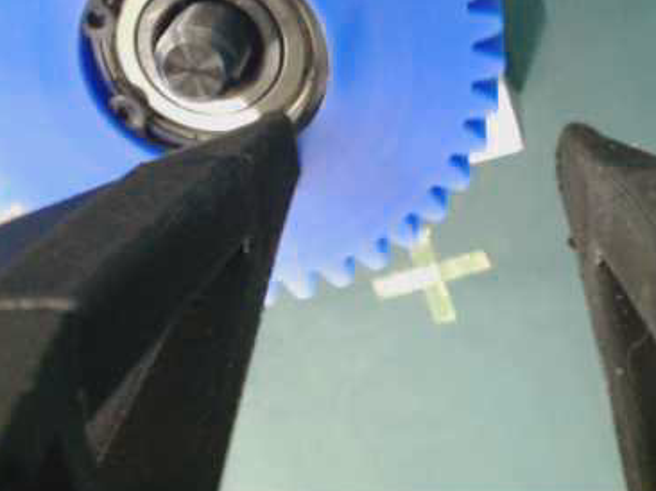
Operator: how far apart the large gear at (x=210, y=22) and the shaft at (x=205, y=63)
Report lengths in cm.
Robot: Looks like 0.6 centimeters.
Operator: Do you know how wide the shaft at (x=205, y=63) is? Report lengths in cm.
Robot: roughly 1.4 centimeters
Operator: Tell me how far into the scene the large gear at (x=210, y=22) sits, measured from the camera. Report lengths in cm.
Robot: 16.1 centimeters from the camera.
